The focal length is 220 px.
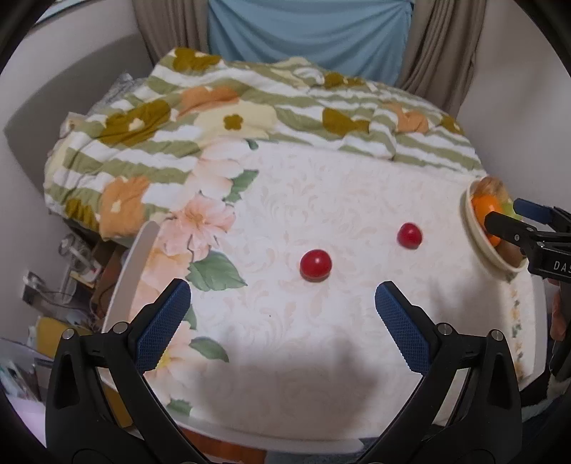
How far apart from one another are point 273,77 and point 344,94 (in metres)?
0.336

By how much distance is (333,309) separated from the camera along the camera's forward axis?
21.2 cm

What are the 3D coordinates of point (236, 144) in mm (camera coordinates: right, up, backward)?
(-81, 125, -355)

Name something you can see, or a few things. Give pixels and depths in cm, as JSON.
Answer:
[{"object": "cream bowl", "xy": [473, 228], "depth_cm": 25.1}]

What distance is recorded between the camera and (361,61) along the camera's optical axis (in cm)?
112.4

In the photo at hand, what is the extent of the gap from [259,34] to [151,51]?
2.463 ft

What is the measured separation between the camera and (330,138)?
0.666m

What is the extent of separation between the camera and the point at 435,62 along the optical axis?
84.3 centimetres

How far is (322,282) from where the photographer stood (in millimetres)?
229

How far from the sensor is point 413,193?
30.8 cm

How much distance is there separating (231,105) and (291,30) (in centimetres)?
88.5

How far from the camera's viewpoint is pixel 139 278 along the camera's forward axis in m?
0.210

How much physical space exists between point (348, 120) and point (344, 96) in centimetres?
29.4

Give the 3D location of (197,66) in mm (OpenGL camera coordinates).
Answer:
(-389, 682, -757)

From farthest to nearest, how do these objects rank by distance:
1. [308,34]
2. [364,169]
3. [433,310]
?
[308,34] → [364,169] → [433,310]

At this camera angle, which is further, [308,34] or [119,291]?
[308,34]

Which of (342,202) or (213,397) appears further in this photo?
(342,202)

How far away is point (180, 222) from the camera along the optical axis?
0.866 ft
